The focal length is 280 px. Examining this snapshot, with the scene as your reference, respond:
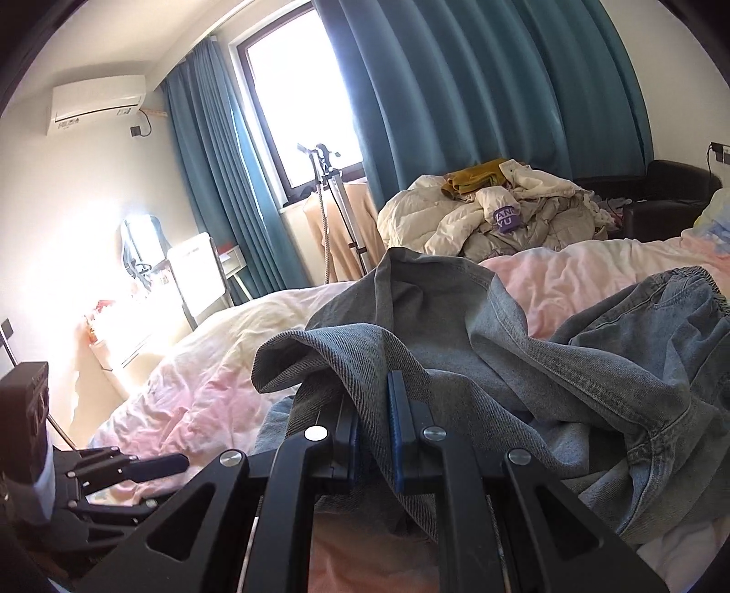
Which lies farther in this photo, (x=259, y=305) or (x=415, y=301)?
(x=259, y=305)

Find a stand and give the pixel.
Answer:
(344, 207)

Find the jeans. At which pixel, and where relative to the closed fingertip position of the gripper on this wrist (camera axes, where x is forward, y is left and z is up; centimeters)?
(525,365), offset (8.9, -13.5, -1.5)

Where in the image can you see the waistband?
(713, 287)

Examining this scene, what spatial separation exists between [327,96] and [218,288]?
1.32 m

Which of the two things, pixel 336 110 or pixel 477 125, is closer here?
pixel 477 125

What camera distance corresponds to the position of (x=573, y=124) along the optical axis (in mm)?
907

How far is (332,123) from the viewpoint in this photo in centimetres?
144.5

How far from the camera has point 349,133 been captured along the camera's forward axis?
1.45m

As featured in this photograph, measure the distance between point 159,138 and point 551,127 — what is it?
2.50 m

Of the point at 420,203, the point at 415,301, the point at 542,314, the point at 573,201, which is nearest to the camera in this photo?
the point at 542,314

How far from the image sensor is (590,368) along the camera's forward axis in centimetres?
14.9

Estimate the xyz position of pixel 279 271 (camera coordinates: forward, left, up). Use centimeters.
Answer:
(175.1, 60.0, 23.1)

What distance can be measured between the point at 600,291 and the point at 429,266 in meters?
0.28

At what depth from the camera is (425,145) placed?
3.991 ft

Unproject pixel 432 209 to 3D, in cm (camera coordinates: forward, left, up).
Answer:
(104.8, -24.3, 38.9)

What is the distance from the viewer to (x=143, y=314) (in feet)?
3.53

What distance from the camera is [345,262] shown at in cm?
161.0

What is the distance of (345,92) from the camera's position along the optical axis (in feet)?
3.75

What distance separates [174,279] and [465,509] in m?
1.34
